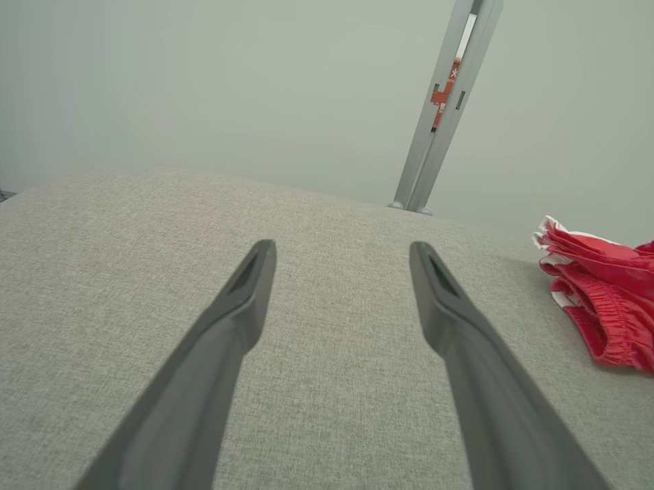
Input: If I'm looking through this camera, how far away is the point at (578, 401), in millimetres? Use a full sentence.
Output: The point at (578, 401) lies at roughly 227 millimetres from the camera.
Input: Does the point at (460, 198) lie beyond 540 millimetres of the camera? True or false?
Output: True.
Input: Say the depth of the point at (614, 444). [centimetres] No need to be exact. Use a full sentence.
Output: Measured from the camera, the point at (614, 444) is 21 centimetres away.
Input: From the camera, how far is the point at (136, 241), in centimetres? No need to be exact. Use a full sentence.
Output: The z-distance from the camera to the point at (136, 241) is 29 centimetres.
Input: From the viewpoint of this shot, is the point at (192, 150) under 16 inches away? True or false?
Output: False.
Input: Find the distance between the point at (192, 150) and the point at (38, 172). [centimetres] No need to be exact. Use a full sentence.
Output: The point at (192, 150) and the point at (38, 172) are 42 centimetres apart.
